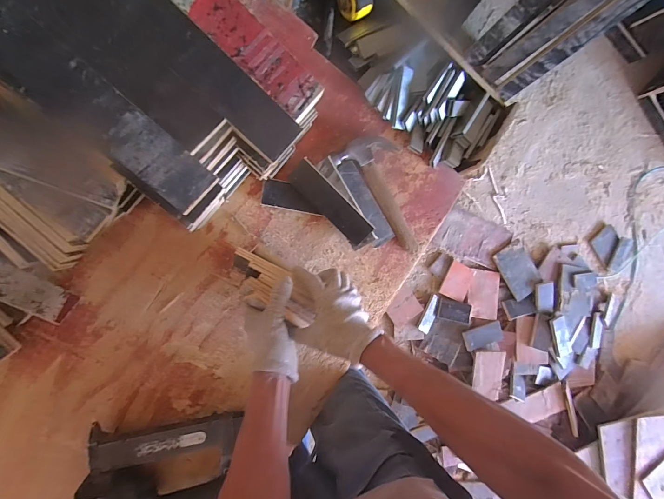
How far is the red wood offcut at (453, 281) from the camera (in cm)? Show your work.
Edges: (465, 265), (450, 298)
Physical size ≈ 15.8 cm
Size in pixels = √((465 - 450)² + (298 - 265)²) = 36 px
Focal length ≈ 310 px
Distance from the camera = focal length × physical size / size in pixels = 310 × 15.8 / 36 = 136.1 cm
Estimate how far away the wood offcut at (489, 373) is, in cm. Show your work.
Edges: (498, 351), (493, 401)
Physical size ≈ 21.8 cm
Size in pixels = √((498 - 493)² + (401 - 351)²) = 50 px
Distance from the camera = focal length × physical size / size in pixels = 310 × 21.8 / 50 = 135.2 cm
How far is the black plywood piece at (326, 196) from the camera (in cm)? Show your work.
Edges: (294, 167), (366, 239)
Physical size ≈ 17.4 cm
Size in pixels = √((366 - 294)² + (239 - 167)²) = 102 px
Distance from the camera = focal length × physical size / size in pixels = 310 × 17.4 / 102 = 52.9 cm
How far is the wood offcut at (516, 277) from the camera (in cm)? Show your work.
Edges: (504, 248), (531, 294)
Physical size ≈ 23.2 cm
Size in pixels = √((531 - 504)² + (294 - 248)²) = 53 px
Distance from the camera = focal length × physical size / size in pixels = 310 × 23.2 / 53 = 135.7 cm
